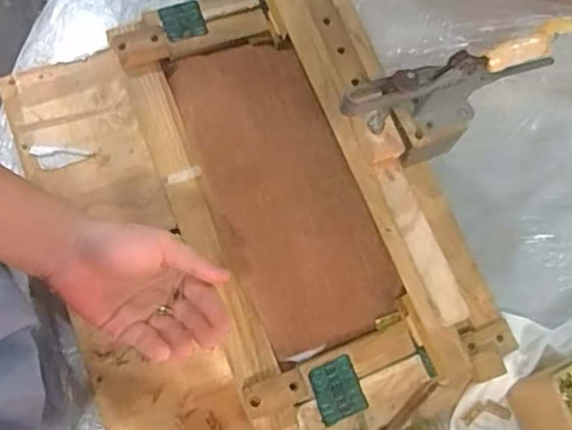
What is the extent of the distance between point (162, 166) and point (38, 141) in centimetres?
15.9

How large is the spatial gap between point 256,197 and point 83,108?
25.2 centimetres

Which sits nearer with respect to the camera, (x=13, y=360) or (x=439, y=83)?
(x=13, y=360)

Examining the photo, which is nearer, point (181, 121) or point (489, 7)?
point (181, 121)

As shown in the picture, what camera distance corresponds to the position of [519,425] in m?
0.65

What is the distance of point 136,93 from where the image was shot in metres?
0.69

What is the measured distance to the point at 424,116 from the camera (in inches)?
24.70

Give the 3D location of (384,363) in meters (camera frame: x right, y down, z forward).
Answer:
(0.100, 0.151, 0.612)

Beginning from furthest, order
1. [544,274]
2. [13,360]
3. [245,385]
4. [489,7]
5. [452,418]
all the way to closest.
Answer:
[489,7]
[544,274]
[452,418]
[245,385]
[13,360]

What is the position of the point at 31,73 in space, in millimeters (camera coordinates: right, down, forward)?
(-303, -168, 726)

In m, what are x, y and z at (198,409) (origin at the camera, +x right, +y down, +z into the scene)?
(-0.089, 0.199, 0.623)

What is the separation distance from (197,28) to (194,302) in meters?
0.36

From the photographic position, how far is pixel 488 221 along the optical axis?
0.74 m

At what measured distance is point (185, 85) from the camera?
690 millimetres

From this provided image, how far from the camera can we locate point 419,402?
0.64 m

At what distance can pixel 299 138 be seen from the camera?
640 millimetres

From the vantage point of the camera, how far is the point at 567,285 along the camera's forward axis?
714 mm

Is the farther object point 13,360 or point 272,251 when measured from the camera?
point 272,251

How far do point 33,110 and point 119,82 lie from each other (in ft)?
0.34

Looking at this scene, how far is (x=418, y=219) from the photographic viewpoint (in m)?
0.59

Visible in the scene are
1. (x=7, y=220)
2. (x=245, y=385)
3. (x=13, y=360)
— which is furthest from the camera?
(x=245, y=385)

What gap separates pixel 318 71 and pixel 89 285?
0.33 meters

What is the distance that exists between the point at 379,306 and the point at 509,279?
0.642 ft
